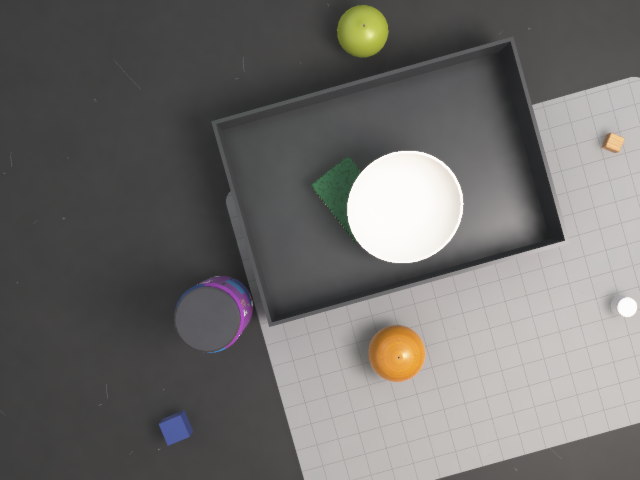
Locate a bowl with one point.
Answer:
(405,206)

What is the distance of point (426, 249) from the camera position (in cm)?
109.5

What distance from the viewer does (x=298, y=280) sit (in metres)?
1.138

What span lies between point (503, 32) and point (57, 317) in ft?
2.262

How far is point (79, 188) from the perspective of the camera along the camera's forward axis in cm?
114.1

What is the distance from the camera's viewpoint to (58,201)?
114.1 centimetres

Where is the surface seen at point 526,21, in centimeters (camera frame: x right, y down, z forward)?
(26.8, -28.3, 113.5)

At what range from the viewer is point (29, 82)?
1138mm

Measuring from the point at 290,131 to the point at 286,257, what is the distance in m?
0.163

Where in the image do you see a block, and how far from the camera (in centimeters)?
(612, 142), 111.7 centimeters

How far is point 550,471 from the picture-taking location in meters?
1.148

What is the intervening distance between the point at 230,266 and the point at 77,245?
202 mm

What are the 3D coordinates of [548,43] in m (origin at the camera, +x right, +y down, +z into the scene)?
(0.296, -0.255, 1.135)

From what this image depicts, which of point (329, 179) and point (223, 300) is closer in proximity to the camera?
point (223, 300)

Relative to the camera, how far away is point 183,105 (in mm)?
1138

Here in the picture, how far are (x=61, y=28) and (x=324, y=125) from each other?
364mm

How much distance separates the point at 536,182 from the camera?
112.3 centimetres

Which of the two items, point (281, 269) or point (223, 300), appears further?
point (281, 269)
